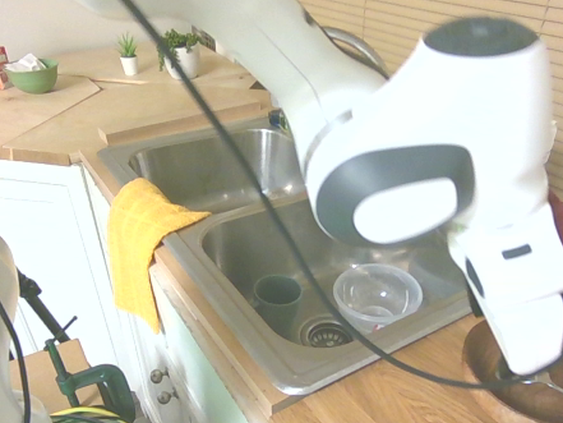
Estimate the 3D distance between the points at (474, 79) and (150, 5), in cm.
18.8
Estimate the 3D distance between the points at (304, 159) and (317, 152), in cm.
2.4
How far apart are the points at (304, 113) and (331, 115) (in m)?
0.042
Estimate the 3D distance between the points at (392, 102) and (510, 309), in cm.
17.7
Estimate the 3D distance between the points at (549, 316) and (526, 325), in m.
0.017
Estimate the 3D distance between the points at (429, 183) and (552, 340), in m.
0.168
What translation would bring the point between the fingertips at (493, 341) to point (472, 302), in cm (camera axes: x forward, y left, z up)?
1.3, 1.7, 4.2
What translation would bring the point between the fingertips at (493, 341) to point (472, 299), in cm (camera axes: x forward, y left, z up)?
0.9, 1.9, 4.5
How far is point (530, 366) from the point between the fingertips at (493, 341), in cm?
14.7
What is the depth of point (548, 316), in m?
0.370
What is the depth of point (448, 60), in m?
0.298
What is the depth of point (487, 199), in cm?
35.9
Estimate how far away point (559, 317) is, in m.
0.370
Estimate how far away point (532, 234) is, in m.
0.370
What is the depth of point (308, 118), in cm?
38.0
